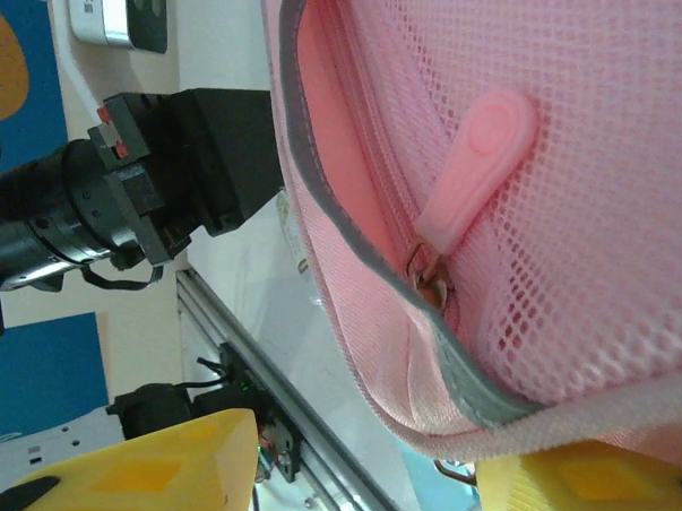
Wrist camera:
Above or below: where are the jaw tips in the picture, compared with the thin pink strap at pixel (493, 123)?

below

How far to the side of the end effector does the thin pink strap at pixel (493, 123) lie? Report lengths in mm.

right: 22

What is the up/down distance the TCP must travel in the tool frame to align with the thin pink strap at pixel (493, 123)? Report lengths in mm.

up: 61

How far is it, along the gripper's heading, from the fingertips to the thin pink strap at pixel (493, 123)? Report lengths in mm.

12

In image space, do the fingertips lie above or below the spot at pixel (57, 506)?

above

